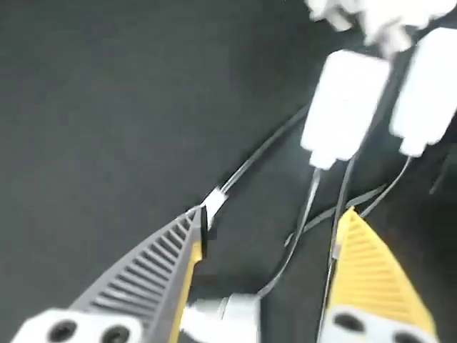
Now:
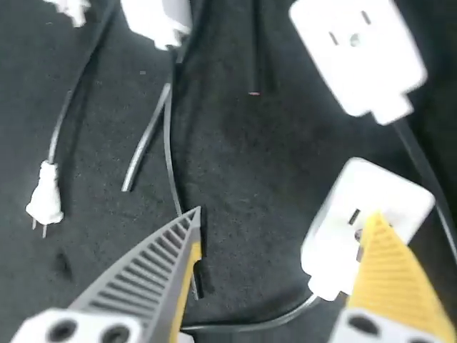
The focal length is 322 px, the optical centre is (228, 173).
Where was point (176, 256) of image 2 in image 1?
on the gripper
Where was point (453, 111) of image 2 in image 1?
out of view
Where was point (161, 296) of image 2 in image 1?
on the gripper
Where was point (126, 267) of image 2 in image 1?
on the gripper
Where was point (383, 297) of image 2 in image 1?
on the gripper
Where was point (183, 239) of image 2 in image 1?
on the gripper
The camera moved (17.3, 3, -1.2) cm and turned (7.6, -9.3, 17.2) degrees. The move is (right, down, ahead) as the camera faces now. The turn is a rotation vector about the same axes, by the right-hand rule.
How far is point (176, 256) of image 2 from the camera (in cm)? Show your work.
In image 1: it moves with the camera, so can't triangulate
Estimated depth: about 10.6 cm
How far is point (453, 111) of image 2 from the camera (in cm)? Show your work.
In image 1: out of view, so can't triangulate
Estimated depth: about 13.1 cm
